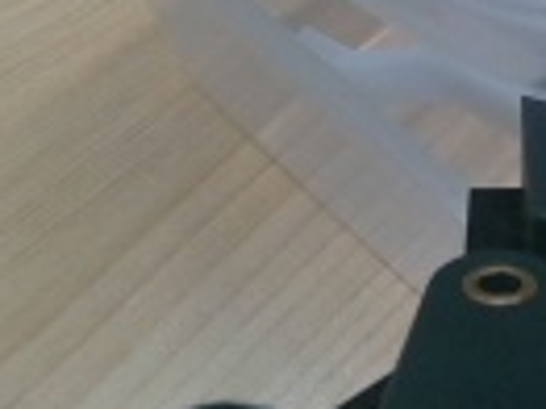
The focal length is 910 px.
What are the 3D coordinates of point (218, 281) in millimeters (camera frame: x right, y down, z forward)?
(-13, 20, 255)

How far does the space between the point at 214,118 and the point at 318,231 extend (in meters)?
0.047

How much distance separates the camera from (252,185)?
0.864ft

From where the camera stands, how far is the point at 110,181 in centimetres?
27.1

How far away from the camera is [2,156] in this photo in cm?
28.0

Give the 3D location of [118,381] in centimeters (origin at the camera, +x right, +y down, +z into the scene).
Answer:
(-3.6, 4.3, 25.0)

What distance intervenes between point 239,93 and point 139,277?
55 mm

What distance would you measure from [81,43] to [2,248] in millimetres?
65

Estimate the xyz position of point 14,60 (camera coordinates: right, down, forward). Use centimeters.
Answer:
(-7.4, -4.4, 29.2)

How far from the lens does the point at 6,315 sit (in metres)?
0.262

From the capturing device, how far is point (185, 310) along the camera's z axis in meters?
0.253

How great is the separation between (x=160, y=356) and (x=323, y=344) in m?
0.041

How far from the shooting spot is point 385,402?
0.064 metres

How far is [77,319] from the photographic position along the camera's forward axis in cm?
25.8

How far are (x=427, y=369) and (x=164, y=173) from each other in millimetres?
208

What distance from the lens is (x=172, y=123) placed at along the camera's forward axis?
0.903 feet

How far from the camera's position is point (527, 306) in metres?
0.071
